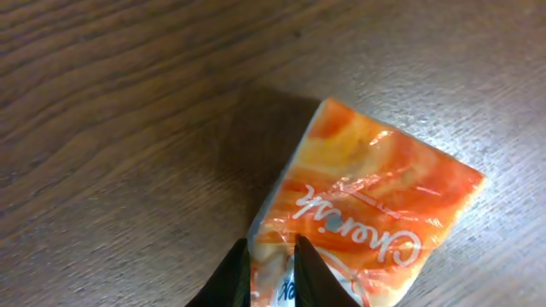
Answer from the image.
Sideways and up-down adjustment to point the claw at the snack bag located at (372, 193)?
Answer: Right by 3.3 cm; up by 2.2 cm
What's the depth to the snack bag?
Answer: About 8.9 cm
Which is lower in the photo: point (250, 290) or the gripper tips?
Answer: Point (250, 290)
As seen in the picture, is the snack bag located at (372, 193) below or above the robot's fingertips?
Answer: Above
